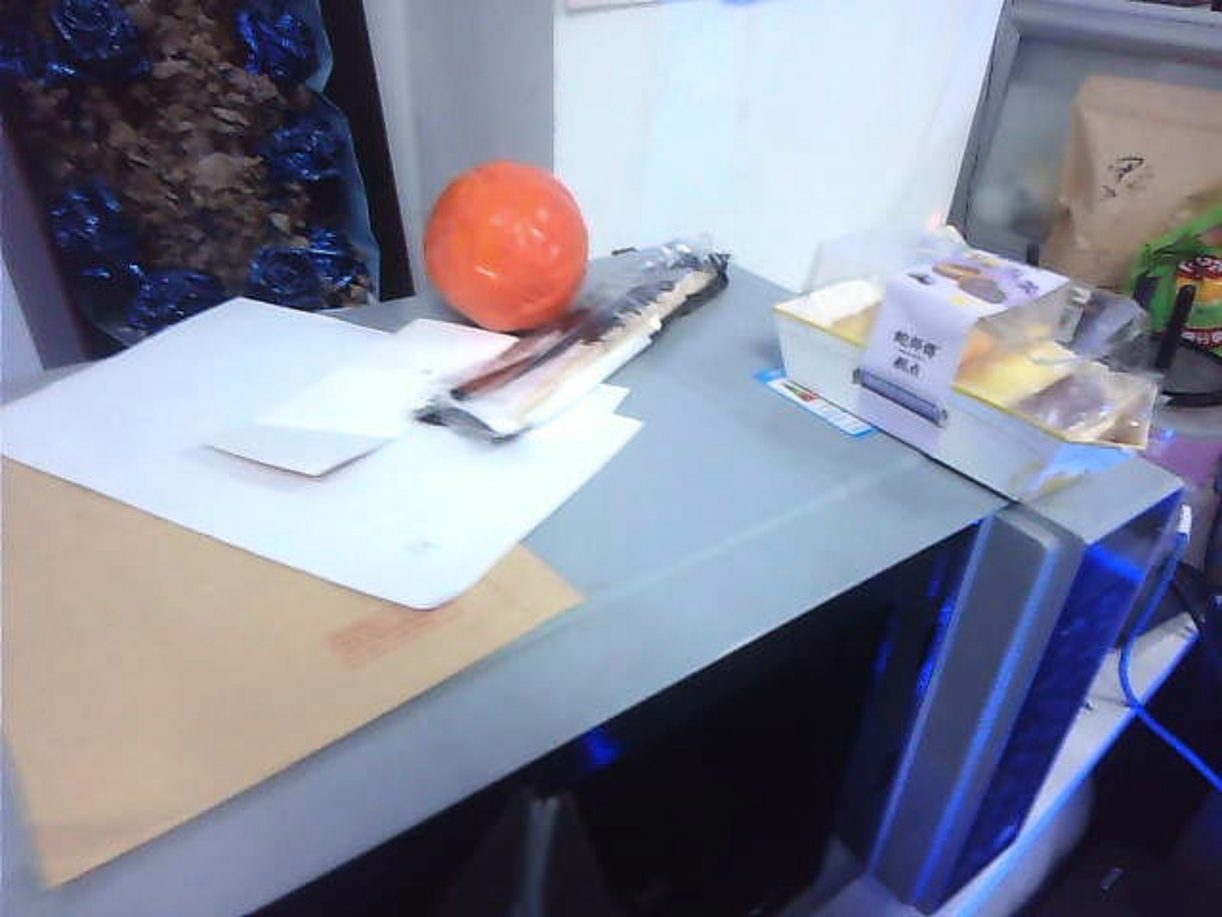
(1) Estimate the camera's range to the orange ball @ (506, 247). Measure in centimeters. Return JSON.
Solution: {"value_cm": 37.0}
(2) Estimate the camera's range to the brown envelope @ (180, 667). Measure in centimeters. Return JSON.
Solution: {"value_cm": 23.0}
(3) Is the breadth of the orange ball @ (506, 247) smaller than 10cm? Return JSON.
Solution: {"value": true}
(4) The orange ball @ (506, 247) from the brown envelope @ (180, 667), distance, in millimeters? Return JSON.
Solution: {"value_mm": 212}
